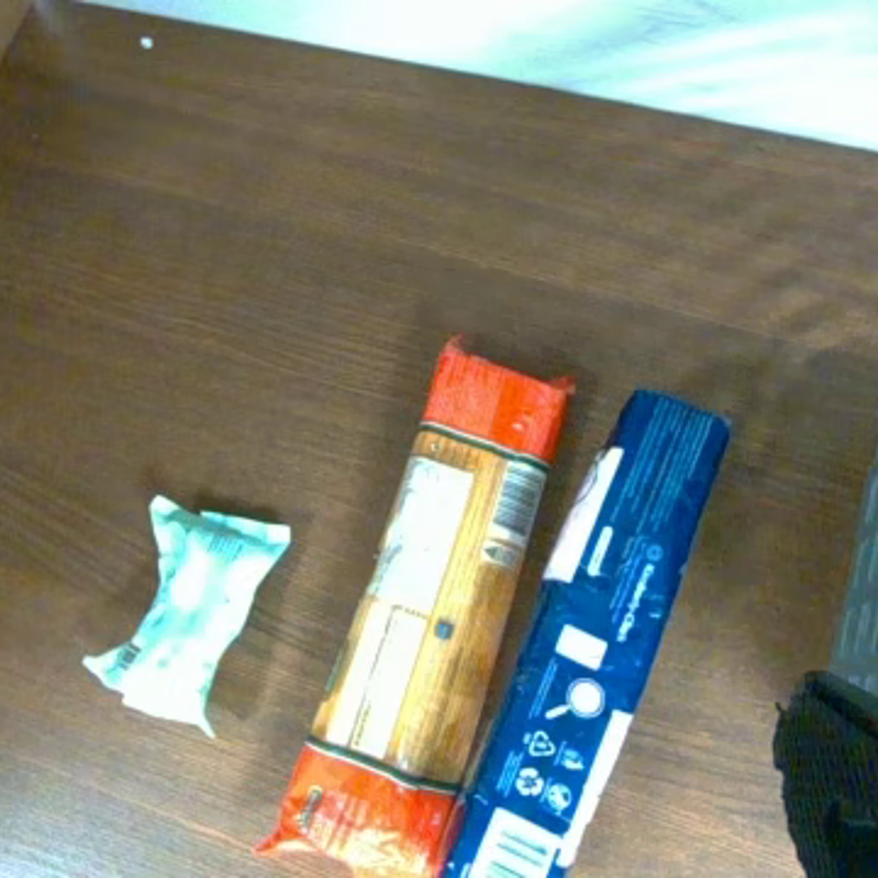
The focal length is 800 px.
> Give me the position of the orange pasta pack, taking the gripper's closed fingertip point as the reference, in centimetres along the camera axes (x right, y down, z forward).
(1.7, 5.2, 33.3)
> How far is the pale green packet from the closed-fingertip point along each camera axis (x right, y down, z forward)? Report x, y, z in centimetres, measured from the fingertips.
(-11.6, 6.1, 34.3)
